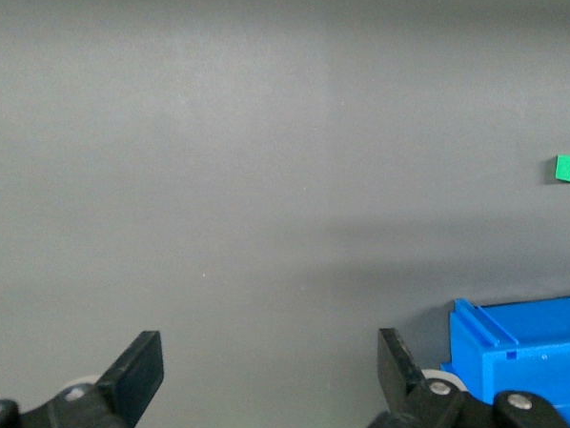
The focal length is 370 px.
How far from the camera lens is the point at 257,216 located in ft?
1.872

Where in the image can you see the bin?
[520,364]

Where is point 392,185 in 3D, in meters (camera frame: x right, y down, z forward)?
(0.162, -0.043, 0.554)

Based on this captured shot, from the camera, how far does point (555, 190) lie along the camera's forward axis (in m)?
0.548

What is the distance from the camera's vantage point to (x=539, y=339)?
46.4cm

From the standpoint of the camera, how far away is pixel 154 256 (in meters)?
0.589

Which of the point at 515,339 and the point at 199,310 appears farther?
the point at 199,310

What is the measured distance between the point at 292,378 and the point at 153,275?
0.953 ft

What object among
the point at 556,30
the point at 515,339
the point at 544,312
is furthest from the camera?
the point at 544,312

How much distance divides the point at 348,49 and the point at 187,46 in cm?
22.6

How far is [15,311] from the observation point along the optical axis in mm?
615

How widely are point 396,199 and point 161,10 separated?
43.0 cm

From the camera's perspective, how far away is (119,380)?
0.384 ft

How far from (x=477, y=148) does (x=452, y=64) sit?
0.127m

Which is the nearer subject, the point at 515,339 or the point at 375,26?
the point at 515,339

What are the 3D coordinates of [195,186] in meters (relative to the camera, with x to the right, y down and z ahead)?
(-0.135, -0.042, 0.563)

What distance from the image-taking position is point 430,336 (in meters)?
0.605

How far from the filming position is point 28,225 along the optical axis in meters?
0.583
